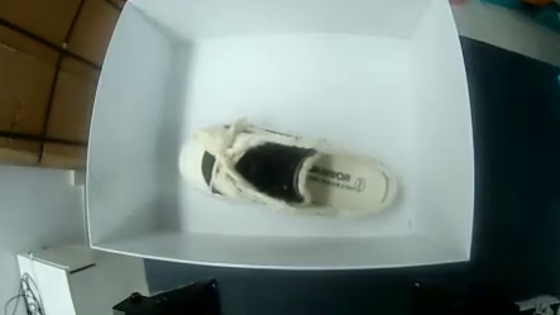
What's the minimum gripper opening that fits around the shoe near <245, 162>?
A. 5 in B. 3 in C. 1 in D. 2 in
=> B
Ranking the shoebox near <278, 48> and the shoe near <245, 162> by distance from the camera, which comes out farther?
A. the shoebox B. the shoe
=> A
